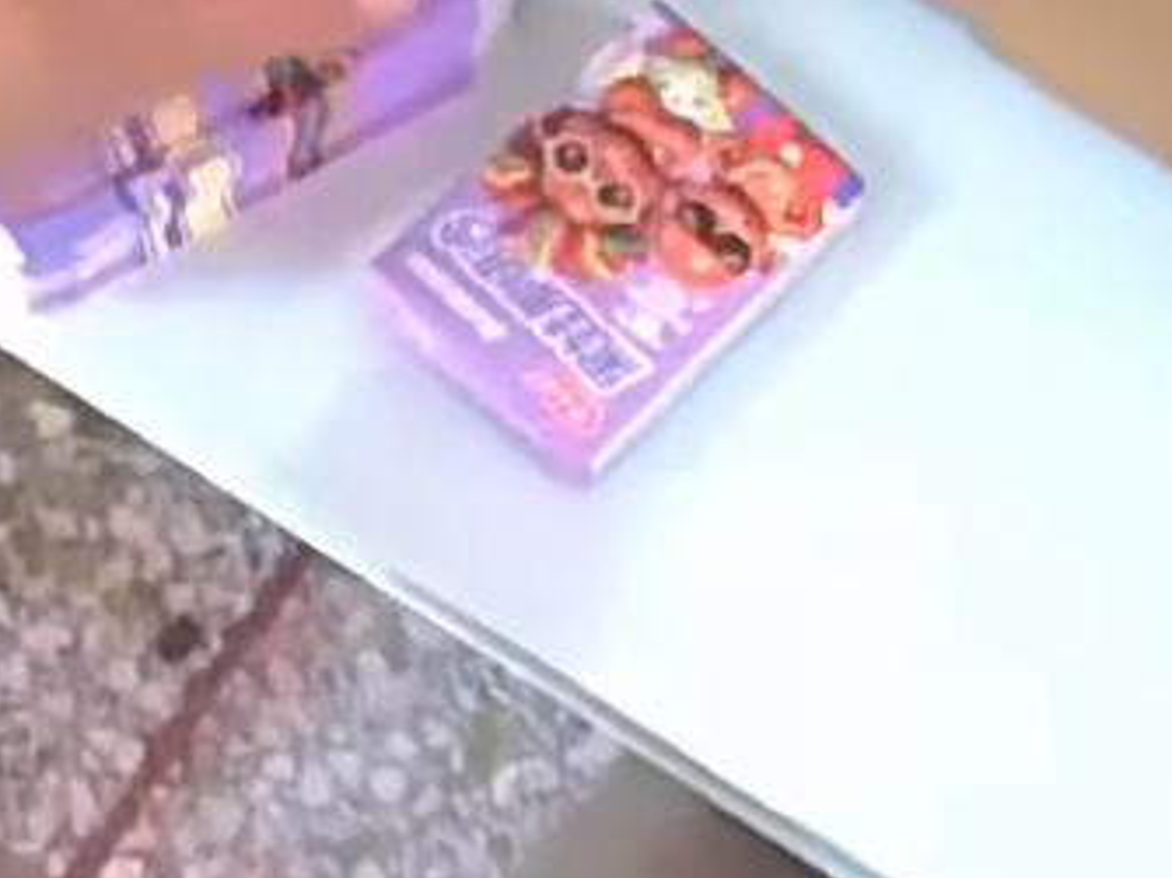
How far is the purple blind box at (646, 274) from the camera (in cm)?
48.2
